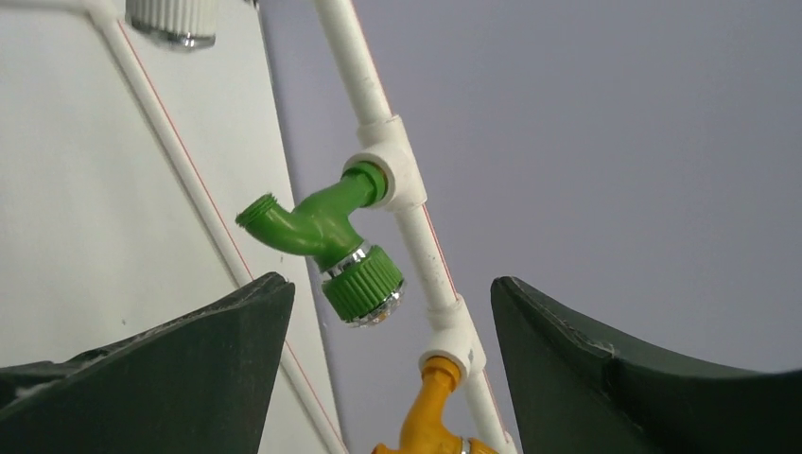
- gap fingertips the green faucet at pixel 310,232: 55 mm
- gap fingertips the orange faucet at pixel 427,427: 146 mm
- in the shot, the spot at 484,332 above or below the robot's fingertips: below
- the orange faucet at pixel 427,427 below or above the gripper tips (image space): below
